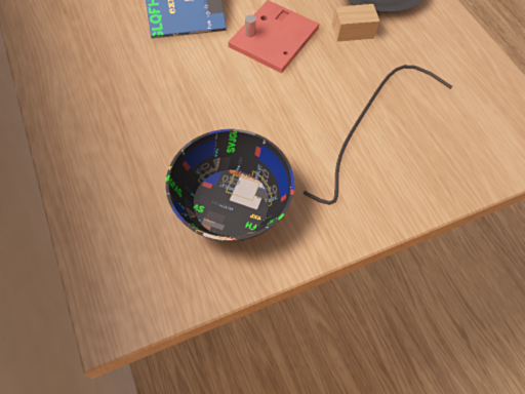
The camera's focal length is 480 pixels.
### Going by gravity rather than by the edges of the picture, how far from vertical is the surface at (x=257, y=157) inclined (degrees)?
26 degrees

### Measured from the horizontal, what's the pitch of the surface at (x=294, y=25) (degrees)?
0 degrees

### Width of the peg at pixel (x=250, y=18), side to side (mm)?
13 millimeters

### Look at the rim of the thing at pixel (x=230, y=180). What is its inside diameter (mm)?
116 millimeters

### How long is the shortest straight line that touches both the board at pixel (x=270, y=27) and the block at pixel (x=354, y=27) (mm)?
19 millimeters

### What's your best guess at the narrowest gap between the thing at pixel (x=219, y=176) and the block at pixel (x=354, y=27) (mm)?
209 millimeters

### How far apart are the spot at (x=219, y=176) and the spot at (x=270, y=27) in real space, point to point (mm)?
227 millimeters

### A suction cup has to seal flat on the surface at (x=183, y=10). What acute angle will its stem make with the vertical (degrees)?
26 degrees

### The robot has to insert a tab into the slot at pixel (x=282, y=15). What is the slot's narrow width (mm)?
10 millimeters

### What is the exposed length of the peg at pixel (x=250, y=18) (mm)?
23 millimeters

